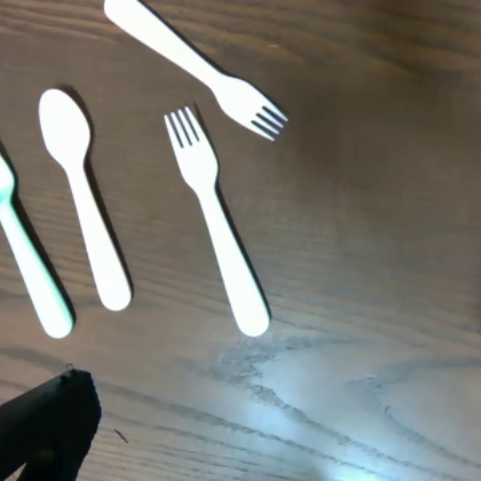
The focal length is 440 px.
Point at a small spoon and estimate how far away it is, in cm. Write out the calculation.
Position in the image: (82, 194)
Edge pixels: (51, 88), (128, 303)
Size in the image = sqrt((128 - 51)^2 + (303 - 88)^2) = 228 px
True size ≈ 16.4 cm
Depth = focal length * true size / size in the image = 440 * 16.4 / 228 = 31.6 cm
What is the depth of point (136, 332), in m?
0.309
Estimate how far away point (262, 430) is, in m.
0.302
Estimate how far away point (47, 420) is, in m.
0.079
